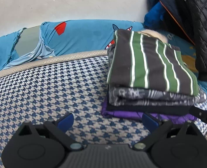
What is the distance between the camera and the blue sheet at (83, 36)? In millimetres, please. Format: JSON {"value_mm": 471}
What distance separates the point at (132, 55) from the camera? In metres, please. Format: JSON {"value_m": 0.240}
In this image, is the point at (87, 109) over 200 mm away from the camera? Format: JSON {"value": true}
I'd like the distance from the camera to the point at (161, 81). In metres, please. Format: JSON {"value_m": 0.203}
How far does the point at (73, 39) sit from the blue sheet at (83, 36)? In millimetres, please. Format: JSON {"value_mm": 50}
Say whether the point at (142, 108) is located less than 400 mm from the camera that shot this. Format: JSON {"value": true}
